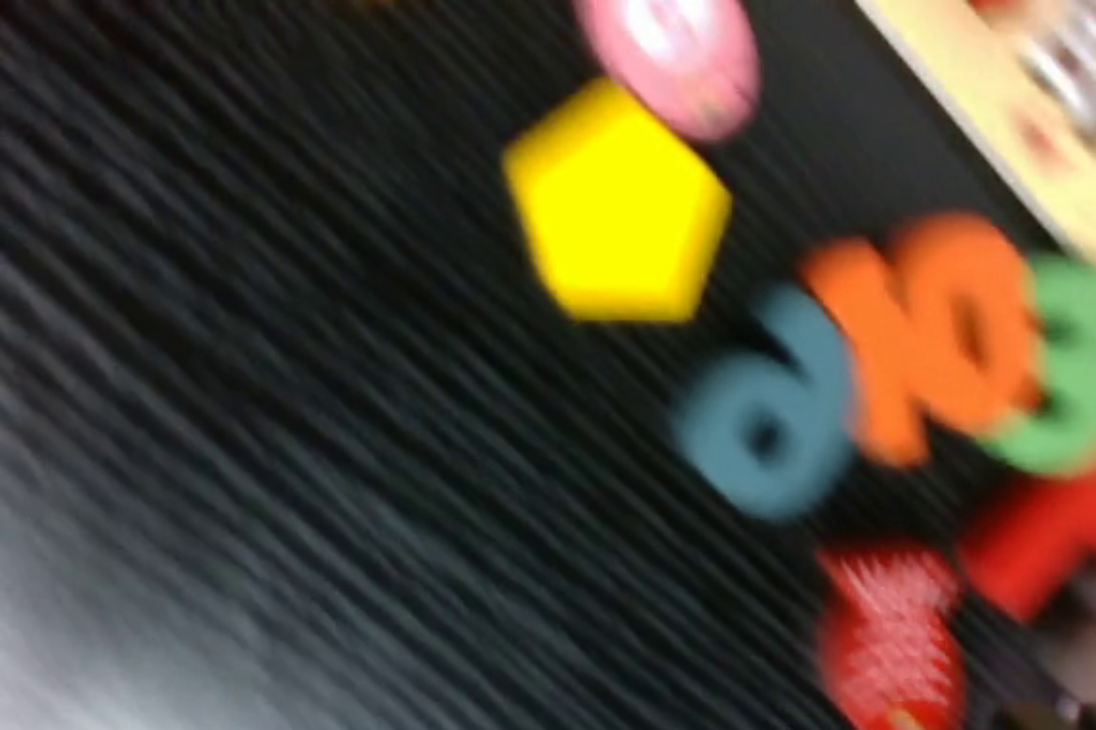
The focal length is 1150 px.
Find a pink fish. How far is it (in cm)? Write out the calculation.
Location: (671, 54)
Opposite edges: (605, 71), (759, 71)
Span in pixels = 759 - 605 = 154 px
Actual span ~ 2.9 cm
Depth = focal length * actual span / span in pixels = 1150 * 2.9 / 154 = 21.7 cm
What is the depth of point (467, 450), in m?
0.216
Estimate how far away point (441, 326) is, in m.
0.209
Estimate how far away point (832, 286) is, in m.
0.220
